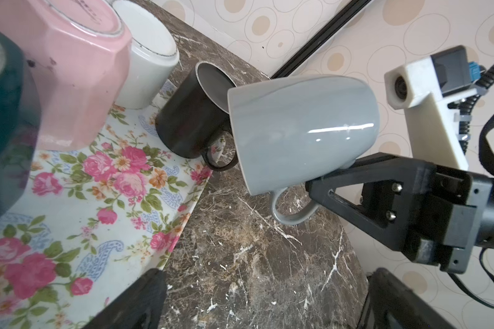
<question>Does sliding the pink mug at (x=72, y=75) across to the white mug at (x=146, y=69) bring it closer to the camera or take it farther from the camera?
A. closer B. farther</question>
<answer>B</answer>
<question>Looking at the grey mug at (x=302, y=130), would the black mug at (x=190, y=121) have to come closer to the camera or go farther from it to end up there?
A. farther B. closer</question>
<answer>B</answer>
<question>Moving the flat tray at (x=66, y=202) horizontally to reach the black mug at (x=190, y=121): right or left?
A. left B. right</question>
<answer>B</answer>
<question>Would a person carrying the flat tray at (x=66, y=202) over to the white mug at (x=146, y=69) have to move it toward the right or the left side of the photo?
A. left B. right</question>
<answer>B</answer>
